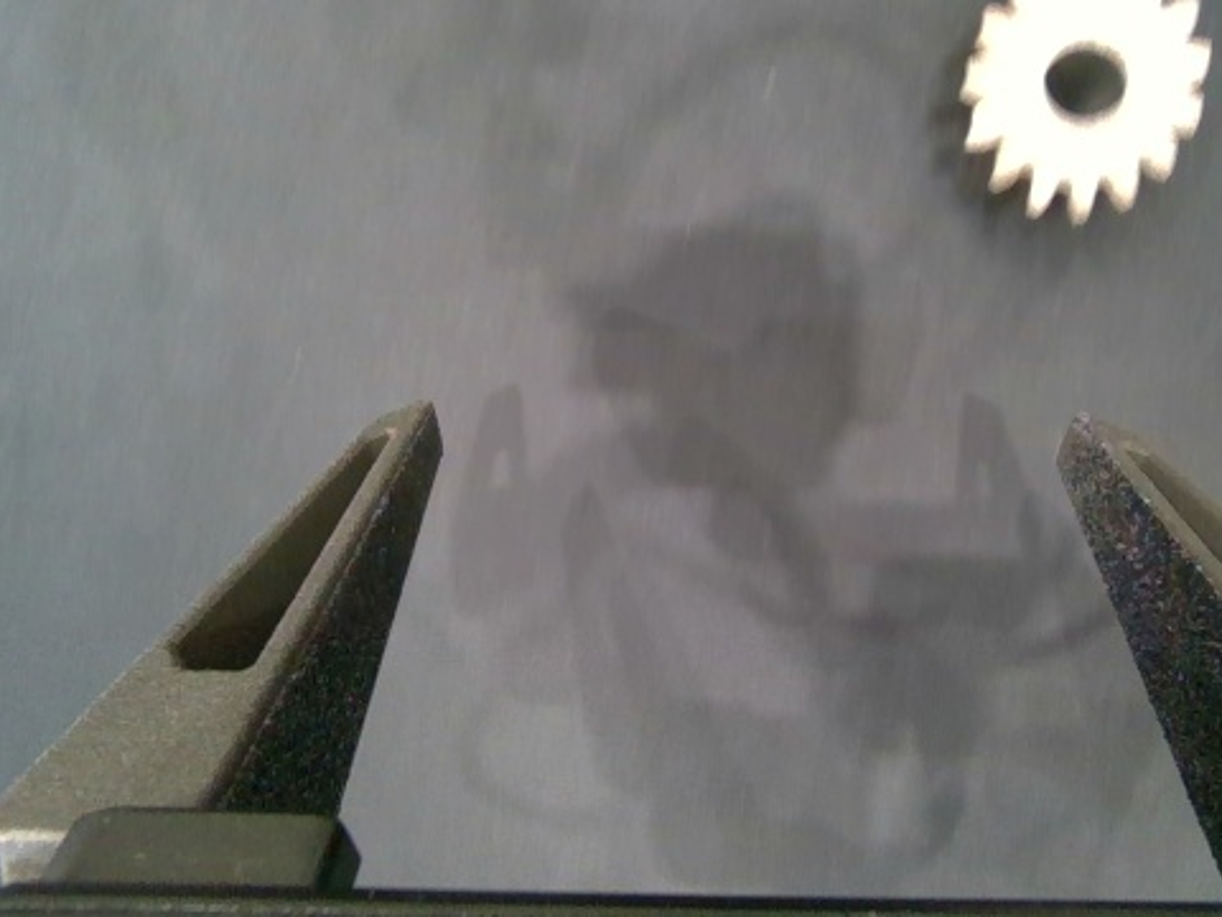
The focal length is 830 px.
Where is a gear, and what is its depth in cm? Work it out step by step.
Pixel: (1085, 67)
Edge pixels: (973, 112), (1200, 112)
Size in the image = 1200 − 973 = 227 px
True size ≈ 4.0 cm
Distance = focal length × true size / size in the image = 830 × 4.0 / 227 = 14.6 cm
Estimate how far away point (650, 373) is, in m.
0.180
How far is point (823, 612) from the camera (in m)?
0.192
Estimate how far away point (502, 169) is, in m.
0.170
